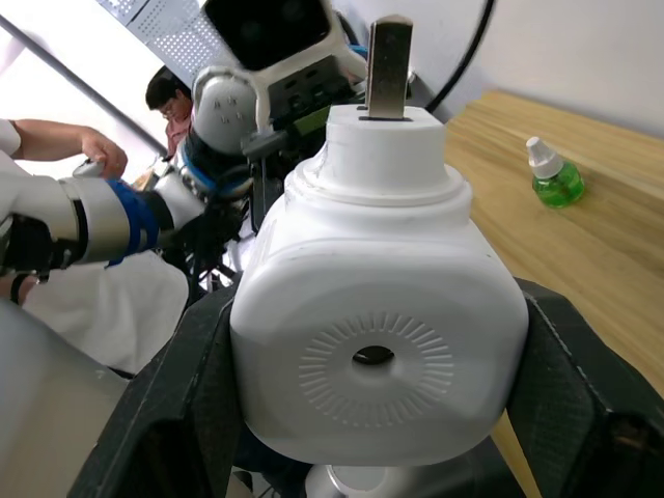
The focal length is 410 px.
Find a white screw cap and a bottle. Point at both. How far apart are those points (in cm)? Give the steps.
White screw cap: at (545, 163), depth ~ 42.2 cm
Bottle: at (558, 187), depth ~ 43.0 cm
Offset across the image ~ 3.0 cm
Depth offset = 43.0 - 42.2 = 0.8 cm
Straight-line distance = sqrt(offset across the image**2 + depth offset**2) = sqrt(3.0**2 + 0.8**2) = 3.1 cm
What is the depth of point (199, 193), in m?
0.34
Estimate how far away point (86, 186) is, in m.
0.31
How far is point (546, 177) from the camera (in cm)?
43.2
